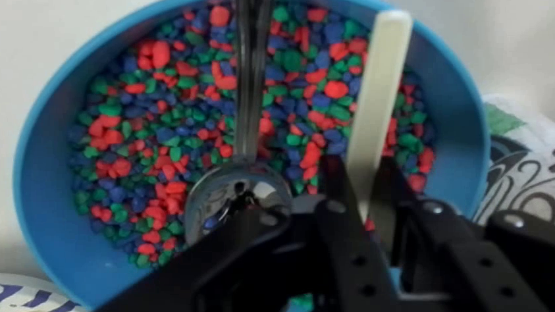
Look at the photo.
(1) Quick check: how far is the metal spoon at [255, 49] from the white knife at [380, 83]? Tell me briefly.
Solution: Just about 0.038 m.
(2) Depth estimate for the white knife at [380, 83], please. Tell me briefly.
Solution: Roughly 0.142 m from the viewpoint.
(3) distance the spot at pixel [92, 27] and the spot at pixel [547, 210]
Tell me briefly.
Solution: 0.190 m or so.
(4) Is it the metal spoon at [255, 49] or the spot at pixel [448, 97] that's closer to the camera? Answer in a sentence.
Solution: The metal spoon at [255, 49] is closer to the camera.
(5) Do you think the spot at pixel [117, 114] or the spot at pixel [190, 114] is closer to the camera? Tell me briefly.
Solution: Should be the spot at pixel [117, 114].
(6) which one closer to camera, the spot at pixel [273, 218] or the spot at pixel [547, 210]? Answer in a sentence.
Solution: That would be the spot at pixel [273, 218].
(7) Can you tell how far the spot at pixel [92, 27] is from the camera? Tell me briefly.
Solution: Maybe 0.196 m.
